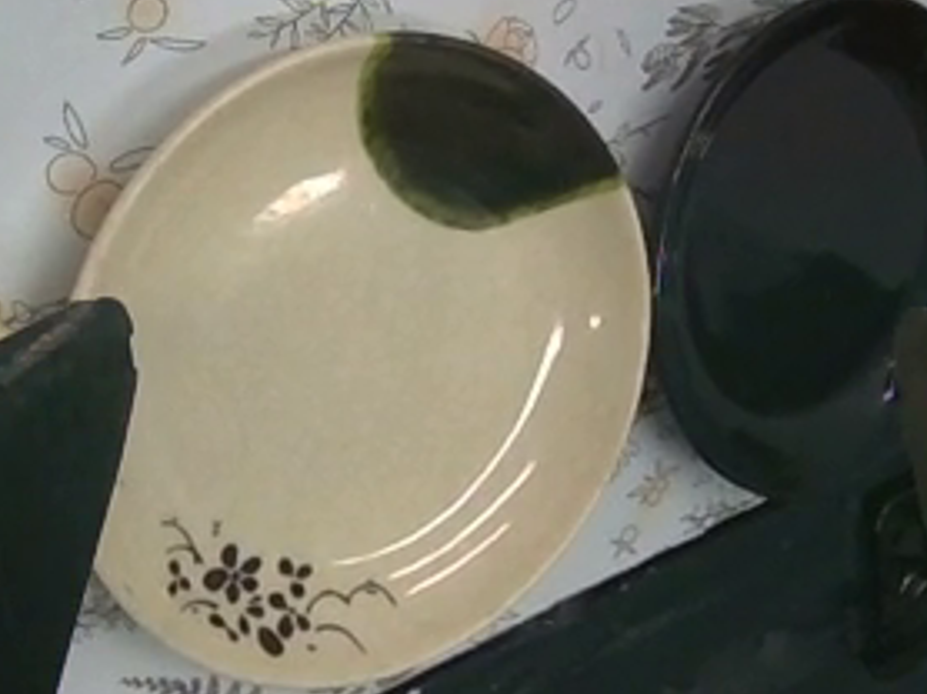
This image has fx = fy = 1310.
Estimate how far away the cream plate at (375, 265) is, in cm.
30.9
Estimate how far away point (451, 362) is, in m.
0.32
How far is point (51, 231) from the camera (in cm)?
26.6
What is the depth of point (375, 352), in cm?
31.0
